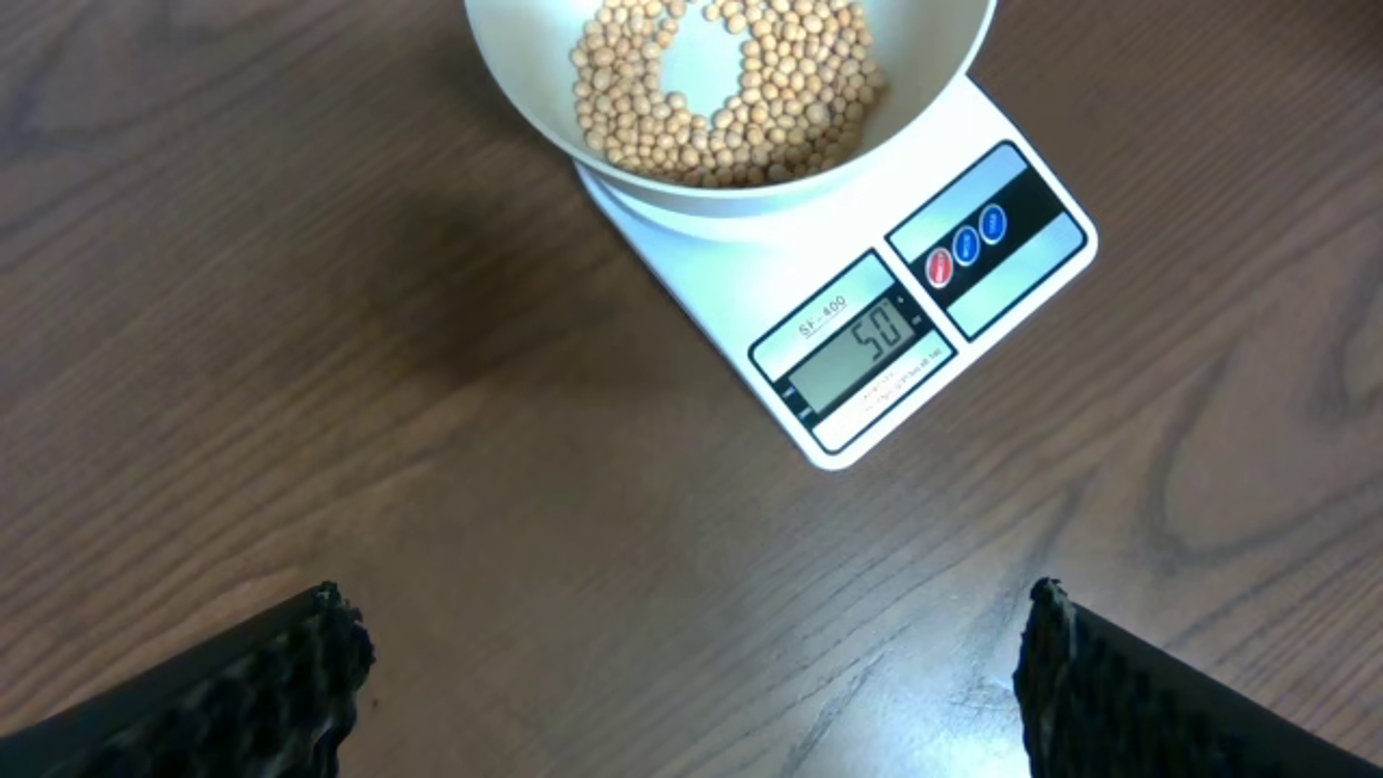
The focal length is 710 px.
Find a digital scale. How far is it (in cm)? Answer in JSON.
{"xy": [852, 292], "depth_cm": 28.6}
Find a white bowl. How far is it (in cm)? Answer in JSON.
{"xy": [534, 74], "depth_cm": 24.6}
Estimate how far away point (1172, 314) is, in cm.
30.3
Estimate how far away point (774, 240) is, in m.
0.28
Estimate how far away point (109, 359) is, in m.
0.31
